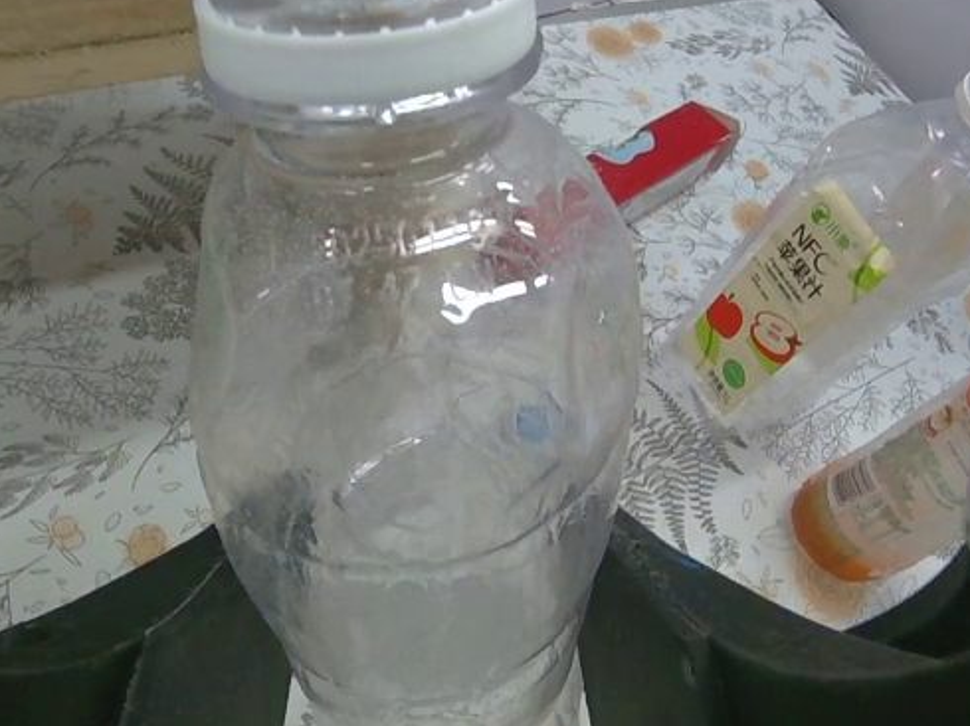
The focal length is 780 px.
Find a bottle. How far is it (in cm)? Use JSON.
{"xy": [905, 200], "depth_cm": 31.3}
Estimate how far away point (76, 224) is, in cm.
44.7
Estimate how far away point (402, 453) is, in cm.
7.8
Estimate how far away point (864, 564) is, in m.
0.401
